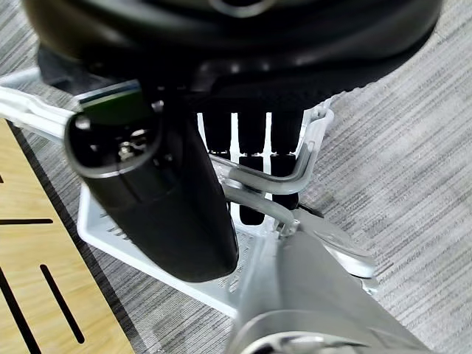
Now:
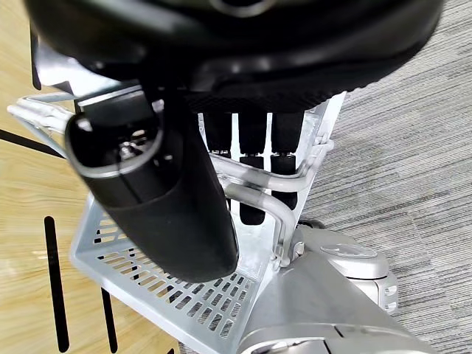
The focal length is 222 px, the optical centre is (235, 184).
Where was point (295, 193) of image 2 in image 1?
on the gripper
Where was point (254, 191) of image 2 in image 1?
moved
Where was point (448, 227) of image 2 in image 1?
[328, 173]
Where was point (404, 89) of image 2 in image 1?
hidden
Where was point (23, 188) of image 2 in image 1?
out of view
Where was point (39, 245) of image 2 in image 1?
out of view
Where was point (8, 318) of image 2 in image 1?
out of view
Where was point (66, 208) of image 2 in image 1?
out of view
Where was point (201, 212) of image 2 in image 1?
on the gripper
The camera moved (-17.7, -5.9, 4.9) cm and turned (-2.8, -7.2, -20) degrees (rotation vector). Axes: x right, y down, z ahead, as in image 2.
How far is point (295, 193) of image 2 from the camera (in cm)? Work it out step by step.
Same point in image 1: it moves with the camera, so can't triangulate
Estimated depth ≈ 11.6 cm
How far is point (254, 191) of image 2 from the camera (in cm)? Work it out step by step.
Same point in image 1: it moved, so can't triangulate
Estimated depth ≈ 10.2 cm
